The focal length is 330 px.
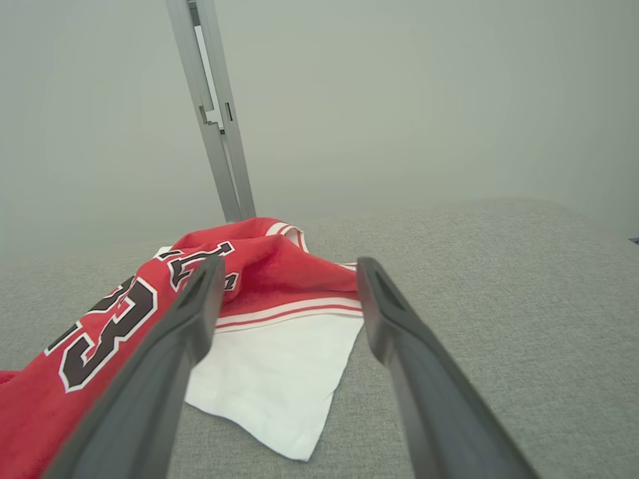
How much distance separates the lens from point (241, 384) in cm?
22.7

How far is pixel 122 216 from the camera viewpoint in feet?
2.397

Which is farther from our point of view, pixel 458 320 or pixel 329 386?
pixel 458 320

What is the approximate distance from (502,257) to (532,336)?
0.107 metres

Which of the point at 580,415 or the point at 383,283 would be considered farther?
the point at 580,415

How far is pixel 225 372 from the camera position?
23.6cm

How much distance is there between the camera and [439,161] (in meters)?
0.732

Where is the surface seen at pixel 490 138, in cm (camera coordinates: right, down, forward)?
(34.7, -20.8, 71.6)

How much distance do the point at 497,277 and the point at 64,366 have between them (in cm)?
36.1

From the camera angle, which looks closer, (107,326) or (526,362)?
(107,326)

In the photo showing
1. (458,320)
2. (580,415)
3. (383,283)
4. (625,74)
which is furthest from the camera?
(625,74)

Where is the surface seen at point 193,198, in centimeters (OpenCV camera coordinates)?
(-28.8, -9.4, 72.5)

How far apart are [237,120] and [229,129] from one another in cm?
2.6

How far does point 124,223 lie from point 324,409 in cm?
72.1

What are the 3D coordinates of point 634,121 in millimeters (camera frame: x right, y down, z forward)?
(641, -241, 721)

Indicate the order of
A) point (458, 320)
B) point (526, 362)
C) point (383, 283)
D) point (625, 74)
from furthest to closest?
point (625, 74)
point (458, 320)
point (526, 362)
point (383, 283)

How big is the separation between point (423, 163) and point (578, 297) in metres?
0.481

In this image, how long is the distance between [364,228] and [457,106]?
412 mm

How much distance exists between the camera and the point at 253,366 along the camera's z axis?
240mm

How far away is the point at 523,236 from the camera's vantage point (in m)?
0.387

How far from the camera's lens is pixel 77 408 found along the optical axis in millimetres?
184

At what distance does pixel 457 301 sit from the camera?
0.297 meters

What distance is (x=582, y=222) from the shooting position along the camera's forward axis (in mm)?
416
